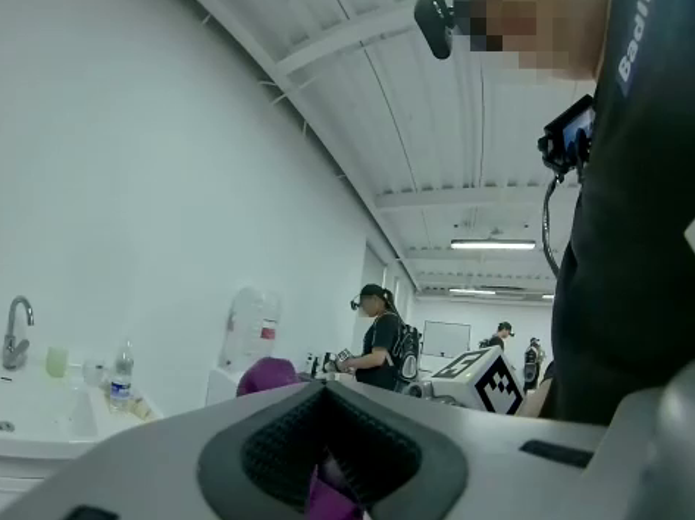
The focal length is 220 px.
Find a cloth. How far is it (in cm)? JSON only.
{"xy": [266, 375], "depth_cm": 13.5}
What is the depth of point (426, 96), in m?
1.313
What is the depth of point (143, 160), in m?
0.770
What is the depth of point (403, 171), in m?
2.207
